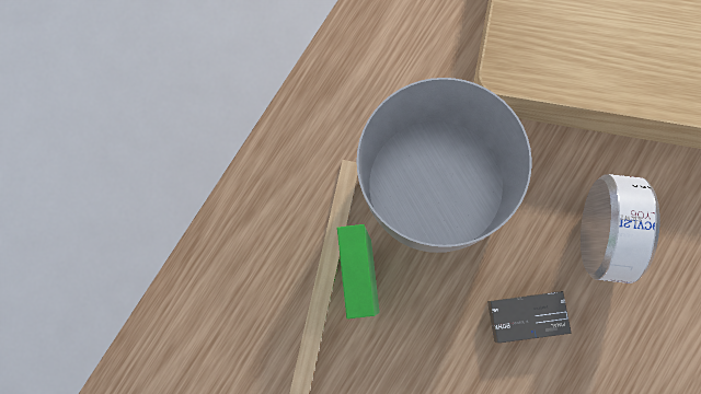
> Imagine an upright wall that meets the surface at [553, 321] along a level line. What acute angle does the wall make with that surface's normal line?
0°
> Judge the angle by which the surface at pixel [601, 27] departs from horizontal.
0°
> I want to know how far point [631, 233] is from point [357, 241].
8.0 inches
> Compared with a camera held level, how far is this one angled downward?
79°
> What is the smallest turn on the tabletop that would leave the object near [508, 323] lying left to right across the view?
8°
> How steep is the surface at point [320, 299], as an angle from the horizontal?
0°
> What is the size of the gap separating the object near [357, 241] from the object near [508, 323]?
3.7 inches
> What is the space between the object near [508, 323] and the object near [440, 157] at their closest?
1.9 inches
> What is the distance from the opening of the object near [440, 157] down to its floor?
3.8 inches
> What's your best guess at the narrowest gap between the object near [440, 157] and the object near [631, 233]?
2.5 inches
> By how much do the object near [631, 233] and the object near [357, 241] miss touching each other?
6.8 inches
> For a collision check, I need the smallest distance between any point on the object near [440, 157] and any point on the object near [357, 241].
0.5 inches
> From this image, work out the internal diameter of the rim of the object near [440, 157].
5.0 inches
